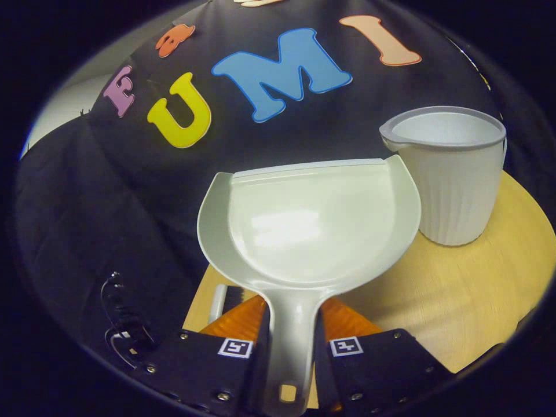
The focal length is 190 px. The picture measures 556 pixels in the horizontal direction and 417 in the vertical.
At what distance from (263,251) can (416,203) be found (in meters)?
0.127

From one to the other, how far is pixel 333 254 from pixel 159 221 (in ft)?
3.016

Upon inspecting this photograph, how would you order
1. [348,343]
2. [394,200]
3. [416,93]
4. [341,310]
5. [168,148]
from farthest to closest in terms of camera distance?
[168,148]
[416,93]
[394,200]
[341,310]
[348,343]

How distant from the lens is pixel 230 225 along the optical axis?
0.163m

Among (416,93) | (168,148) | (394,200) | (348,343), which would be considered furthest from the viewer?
(168,148)

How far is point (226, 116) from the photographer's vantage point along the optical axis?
1.688 ft

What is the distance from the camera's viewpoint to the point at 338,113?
47.5 cm

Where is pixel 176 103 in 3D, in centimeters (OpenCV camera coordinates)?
(-37.7, -43.0, 49.5)

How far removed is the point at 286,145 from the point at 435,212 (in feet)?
1.545

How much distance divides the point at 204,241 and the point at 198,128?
58.2 cm

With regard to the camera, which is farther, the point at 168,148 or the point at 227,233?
the point at 168,148

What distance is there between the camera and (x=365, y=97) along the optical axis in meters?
0.442

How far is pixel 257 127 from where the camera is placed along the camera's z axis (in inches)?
20.94

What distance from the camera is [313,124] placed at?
0.504 m

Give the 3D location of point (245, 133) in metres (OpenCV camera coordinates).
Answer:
(-0.109, -0.275, 0.549)

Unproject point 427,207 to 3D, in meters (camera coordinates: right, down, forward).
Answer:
(0.259, -0.004, 0.247)

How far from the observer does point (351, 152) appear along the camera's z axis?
1.793 ft

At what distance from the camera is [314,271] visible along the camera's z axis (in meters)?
0.129

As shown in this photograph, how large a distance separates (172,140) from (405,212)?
75.3cm

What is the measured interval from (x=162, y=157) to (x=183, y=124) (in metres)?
0.193

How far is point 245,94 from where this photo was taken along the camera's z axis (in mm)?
463

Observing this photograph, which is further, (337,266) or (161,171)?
(161,171)

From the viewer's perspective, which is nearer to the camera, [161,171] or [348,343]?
[348,343]
